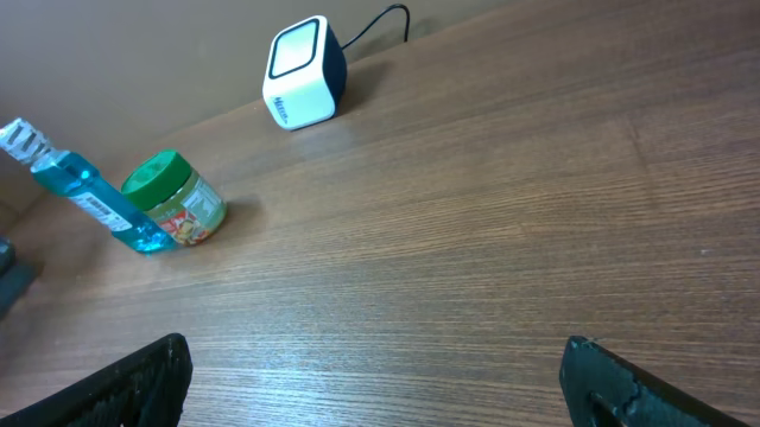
Prompt: How big is the sideways gap from the hand to the small bottle at pixel <64, 172>, and which way?
Response: 0.300 meters to the left, more or less.

Prompt: What left-right shift would put the TCP in line with the white label at pixel <88, 202>?
Response: Maybe 0.297 meters to the left.

Prompt: How far in front of the tool tip does the white label at pixel <88, 202> sit along the approach axis, ignoring sideways offset?
Response: Something like 0.286 meters.

